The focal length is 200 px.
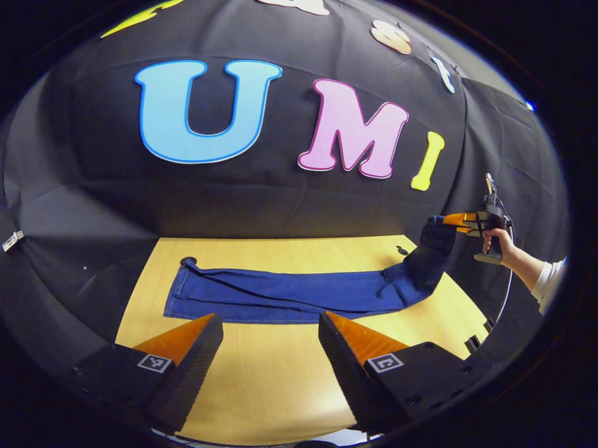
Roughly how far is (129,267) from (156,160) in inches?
17.55

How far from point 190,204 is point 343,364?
560 mm

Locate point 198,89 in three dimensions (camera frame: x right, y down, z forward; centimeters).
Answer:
(-19.3, -32.3, 28.3)

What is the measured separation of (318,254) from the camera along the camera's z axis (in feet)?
2.368

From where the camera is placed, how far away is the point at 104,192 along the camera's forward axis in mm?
341

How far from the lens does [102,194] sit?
1.117 feet

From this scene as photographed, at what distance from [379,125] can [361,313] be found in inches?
24.31

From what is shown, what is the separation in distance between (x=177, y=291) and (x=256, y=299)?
0.208 m

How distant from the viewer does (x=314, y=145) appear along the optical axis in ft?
1.563

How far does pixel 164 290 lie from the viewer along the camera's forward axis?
41.6 cm

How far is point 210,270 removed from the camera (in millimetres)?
500

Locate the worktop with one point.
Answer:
(272,379)

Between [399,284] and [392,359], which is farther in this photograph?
[399,284]

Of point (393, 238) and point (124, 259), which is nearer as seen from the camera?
point (124, 259)

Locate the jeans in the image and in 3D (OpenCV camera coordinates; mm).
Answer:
(297, 294), at (0, 222, 522)

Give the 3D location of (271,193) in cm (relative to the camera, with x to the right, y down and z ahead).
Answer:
(-7.7, -10.0, 55.4)

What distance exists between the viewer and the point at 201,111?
12.63 inches

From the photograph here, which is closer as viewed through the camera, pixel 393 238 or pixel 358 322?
pixel 358 322

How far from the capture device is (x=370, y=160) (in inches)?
22.02
